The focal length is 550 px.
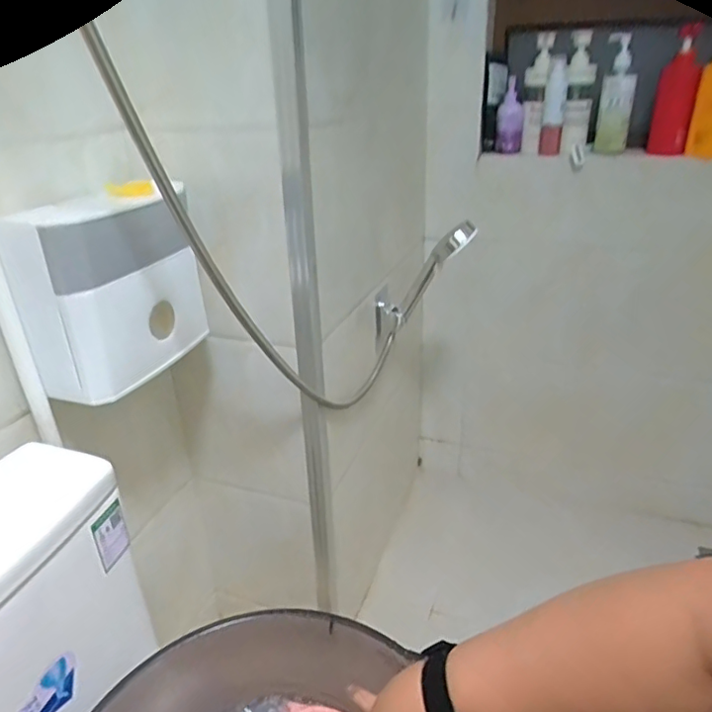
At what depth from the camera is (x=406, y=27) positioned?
1331 mm

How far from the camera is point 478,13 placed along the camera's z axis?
1.301m

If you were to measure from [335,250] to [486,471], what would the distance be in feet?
3.496

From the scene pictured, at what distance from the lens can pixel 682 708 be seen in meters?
0.294

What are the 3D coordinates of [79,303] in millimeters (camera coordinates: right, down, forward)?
(-294, -56, 585)

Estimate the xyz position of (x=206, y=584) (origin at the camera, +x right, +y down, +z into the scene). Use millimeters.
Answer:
(-311, 475, 1139)

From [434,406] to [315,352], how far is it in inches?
35.60

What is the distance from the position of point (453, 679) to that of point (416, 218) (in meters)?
1.263

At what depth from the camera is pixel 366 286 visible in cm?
104.3

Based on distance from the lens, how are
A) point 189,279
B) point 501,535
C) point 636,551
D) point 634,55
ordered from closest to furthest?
point 189,279
point 634,55
point 636,551
point 501,535

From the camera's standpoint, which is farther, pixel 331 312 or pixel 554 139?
pixel 554 139

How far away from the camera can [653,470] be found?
57.89 inches

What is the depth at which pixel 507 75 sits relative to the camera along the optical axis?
1400mm

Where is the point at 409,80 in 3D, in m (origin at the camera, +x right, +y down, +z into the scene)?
(0.135, -0.692, 1.378)

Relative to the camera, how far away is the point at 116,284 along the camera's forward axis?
0.618m

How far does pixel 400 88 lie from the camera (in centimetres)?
139.3

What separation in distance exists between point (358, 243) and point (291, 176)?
27.6cm

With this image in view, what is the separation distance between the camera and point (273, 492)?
1003 millimetres

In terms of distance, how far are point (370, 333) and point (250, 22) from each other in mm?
590

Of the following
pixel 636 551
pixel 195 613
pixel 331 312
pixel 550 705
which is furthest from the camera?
pixel 636 551

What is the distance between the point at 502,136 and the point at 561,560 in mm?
1274

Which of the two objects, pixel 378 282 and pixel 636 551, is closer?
pixel 378 282

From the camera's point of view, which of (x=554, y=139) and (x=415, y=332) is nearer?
(x=554, y=139)
